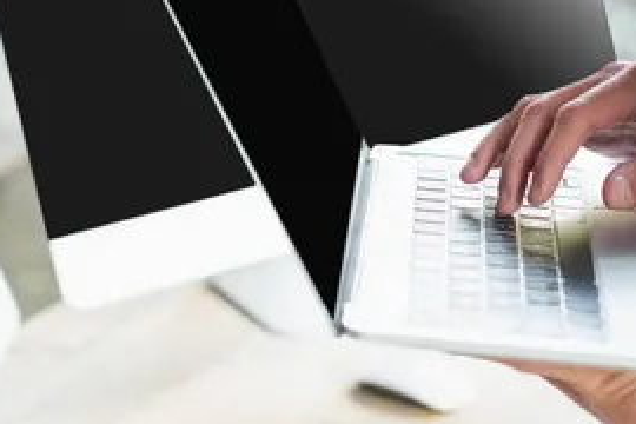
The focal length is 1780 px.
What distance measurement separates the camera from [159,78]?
1.29 metres

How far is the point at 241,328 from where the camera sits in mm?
1555

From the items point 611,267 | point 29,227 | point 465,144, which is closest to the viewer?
point 611,267

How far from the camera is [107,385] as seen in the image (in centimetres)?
146

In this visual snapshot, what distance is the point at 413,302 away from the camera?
0.87 meters

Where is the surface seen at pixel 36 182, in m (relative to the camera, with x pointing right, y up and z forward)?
(-0.20, 0.02, 1.25)

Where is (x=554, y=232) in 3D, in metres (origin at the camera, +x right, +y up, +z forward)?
(0.13, -0.01, 1.01)

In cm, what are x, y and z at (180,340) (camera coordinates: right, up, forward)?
(-12, -11, 154)

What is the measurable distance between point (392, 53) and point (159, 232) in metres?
0.22

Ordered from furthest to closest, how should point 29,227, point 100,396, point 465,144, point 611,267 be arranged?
point 29,227 → point 100,396 → point 465,144 → point 611,267

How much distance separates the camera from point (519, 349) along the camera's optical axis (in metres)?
0.81

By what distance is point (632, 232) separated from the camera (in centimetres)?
102

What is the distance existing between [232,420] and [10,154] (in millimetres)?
2104

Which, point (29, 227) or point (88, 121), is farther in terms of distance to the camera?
point (29, 227)

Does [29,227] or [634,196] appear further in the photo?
[29,227]

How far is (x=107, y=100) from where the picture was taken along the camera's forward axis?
1.27m

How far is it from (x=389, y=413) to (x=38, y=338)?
1.16ft

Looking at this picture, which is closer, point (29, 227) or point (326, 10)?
point (326, 10)

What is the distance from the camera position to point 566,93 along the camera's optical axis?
3.53 feet

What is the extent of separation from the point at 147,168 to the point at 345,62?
168 millimetres

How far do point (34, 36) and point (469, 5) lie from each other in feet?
1.11

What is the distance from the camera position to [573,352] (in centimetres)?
81

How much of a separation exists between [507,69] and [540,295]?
508mm
